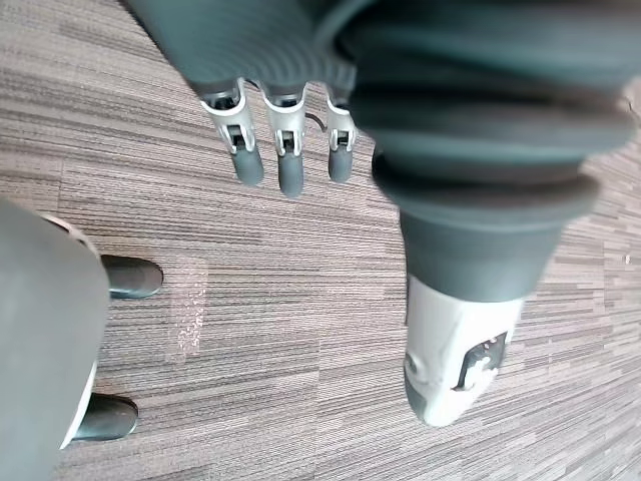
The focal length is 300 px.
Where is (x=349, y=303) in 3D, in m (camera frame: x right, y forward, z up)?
(0.048, 0.706, -0.128)

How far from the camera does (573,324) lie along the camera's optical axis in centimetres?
119.5

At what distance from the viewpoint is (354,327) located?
71.0cm

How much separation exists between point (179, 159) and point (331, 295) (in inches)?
15.97

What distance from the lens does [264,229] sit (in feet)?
2.017

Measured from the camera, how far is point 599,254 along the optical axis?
1.338m

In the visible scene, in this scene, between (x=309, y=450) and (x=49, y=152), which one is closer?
(x=49, y=152)

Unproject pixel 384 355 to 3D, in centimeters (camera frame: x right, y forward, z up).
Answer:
(13.9, 74.9, -26.5)

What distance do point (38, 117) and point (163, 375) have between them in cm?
45.0

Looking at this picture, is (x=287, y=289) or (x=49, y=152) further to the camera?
(x=287, y=289)

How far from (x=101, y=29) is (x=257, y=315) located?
55.8 centimetres

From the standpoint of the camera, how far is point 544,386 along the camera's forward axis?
3.511 ft

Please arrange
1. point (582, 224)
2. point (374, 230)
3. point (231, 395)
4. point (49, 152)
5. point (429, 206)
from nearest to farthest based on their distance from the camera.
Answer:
point (429, 206) < point (49, 152) < point (231, 395) < point (374, 230) < point (582, 224)

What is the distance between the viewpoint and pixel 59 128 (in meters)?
0.461

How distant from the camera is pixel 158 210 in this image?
52.7 centimetres

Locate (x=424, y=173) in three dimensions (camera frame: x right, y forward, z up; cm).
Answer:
(2.0, 6.3, 1.6)

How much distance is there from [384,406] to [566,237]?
101.5 centimetres

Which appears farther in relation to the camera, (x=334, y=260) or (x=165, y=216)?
(x=334, y=260)

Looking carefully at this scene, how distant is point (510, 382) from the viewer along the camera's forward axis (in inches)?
38.29

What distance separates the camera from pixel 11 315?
0.136 meters

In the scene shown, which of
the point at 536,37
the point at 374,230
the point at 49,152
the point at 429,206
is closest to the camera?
the point at 536,37

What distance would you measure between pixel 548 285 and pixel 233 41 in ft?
4.403

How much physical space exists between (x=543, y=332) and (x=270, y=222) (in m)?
1.060
